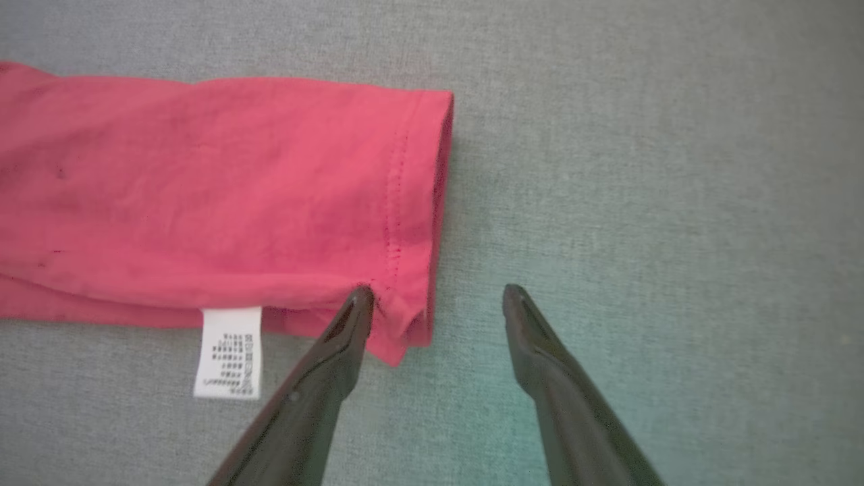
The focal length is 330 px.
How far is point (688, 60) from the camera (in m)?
0.156
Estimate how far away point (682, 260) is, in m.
0.136
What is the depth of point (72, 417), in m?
0.141
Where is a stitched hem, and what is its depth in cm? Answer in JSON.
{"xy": [405, 202], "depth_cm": 11.9}
